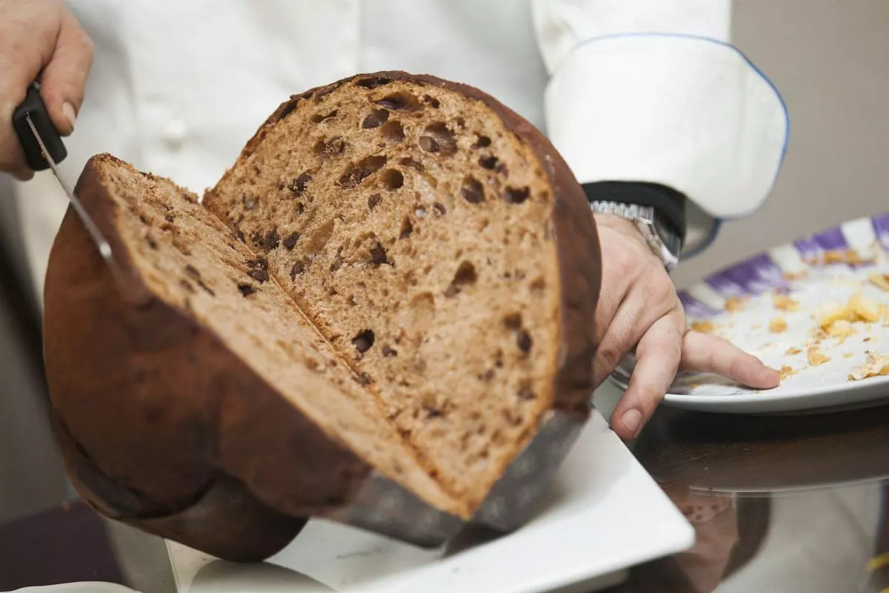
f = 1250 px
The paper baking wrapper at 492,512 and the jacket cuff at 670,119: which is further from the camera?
The jacket cuff, it's more distant.
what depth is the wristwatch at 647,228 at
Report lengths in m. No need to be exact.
The wristwatch at 647,228 sits about 0.70 meters away.
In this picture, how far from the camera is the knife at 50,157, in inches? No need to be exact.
About 23 inches.
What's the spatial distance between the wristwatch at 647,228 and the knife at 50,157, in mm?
I get 319 millimeters.
